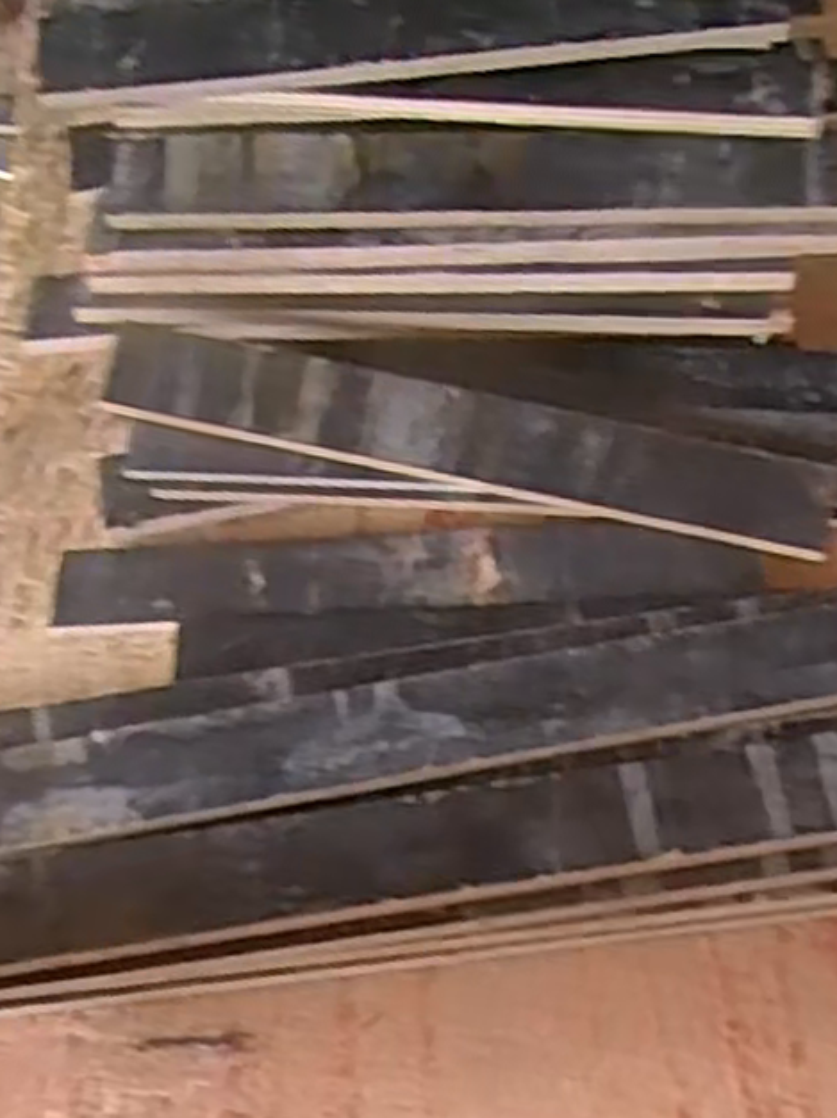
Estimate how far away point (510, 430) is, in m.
0.65
